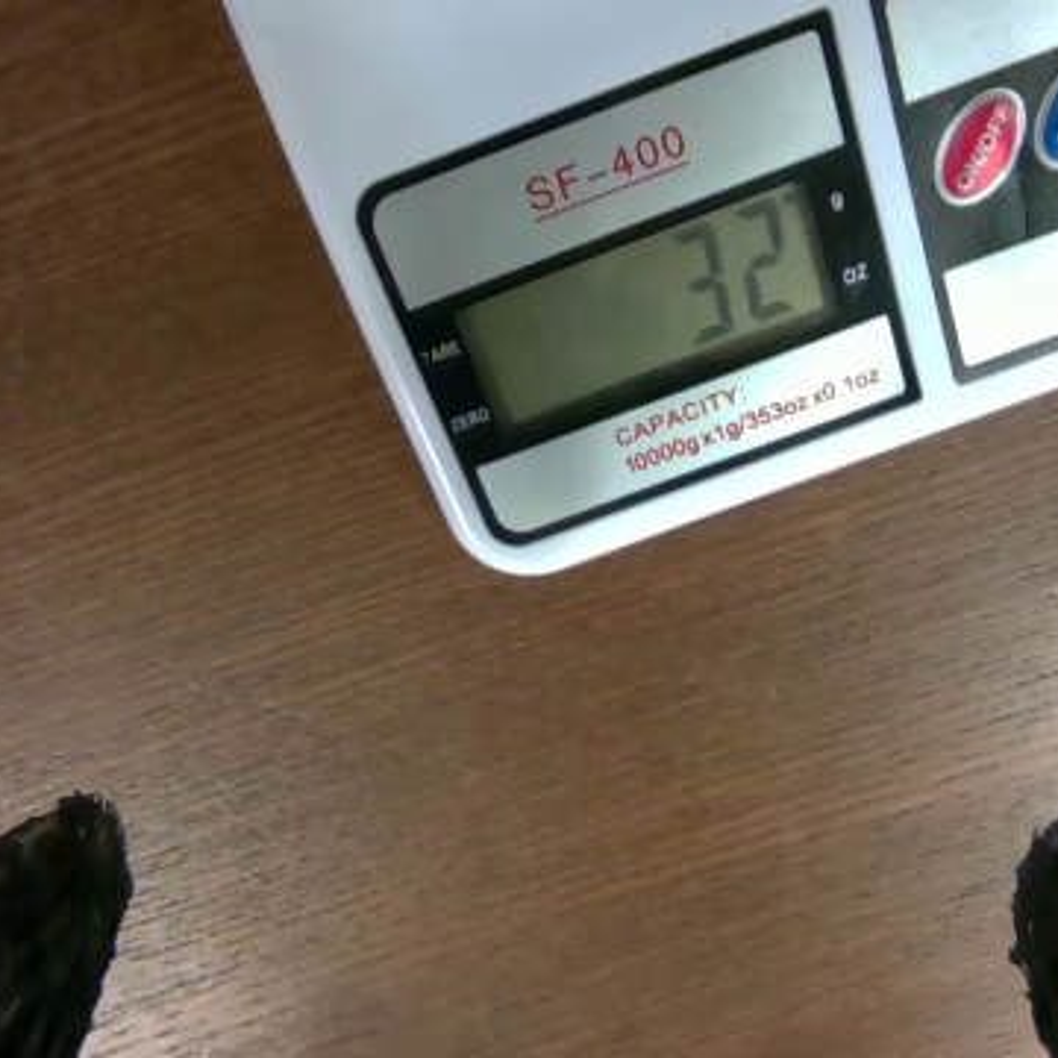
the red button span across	0.4 in
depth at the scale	5.3 in
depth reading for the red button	5.3 in
